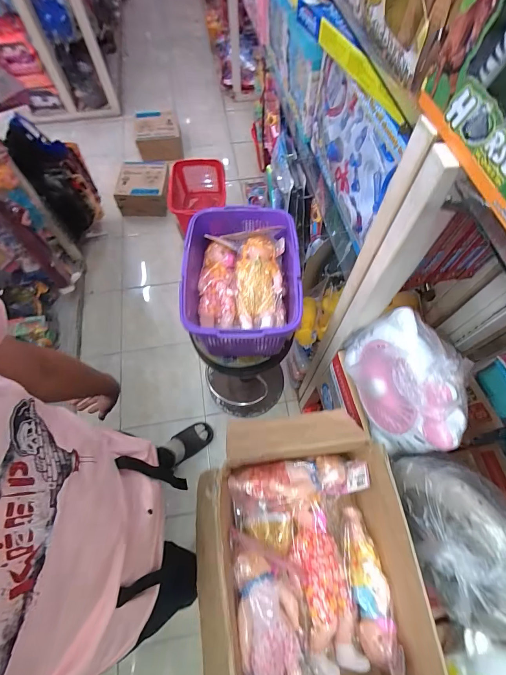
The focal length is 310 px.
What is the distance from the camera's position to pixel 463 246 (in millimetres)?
599

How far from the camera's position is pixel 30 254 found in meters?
1.304

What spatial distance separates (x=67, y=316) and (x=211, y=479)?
1386mm

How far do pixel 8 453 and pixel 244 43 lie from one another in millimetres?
2791

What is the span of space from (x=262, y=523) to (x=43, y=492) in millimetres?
527

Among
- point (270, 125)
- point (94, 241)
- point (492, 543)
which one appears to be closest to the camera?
point (492, 543)

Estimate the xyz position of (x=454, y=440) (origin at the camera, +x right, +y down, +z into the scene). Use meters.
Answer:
(0.322, 0.164, 0.492)

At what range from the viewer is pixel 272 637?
0.541m

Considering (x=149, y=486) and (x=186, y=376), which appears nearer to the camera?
(x=149, y=486)

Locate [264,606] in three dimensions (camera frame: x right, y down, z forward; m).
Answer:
(0.022, 0.485, 0.564)

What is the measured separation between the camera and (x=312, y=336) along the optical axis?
3.437 ft

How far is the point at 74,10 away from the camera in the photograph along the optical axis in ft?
6.157

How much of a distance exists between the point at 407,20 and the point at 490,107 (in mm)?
229

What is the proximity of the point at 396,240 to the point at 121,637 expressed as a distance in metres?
0.666

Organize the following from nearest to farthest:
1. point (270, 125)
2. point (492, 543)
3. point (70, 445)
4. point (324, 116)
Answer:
point (70, 445) → point (492, 543) → point (324, 116) → point (270, 125)

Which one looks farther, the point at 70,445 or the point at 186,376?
the point at 186,376

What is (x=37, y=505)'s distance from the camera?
0.906ft

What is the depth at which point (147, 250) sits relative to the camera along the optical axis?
1.862 m

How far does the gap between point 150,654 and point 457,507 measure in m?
1.266

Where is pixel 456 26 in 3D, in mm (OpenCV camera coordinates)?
(205, -312, 312)

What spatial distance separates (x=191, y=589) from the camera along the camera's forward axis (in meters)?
0.839

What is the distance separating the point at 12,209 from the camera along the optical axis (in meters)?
1.199

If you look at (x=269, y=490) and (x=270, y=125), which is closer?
(x=269, y=490)
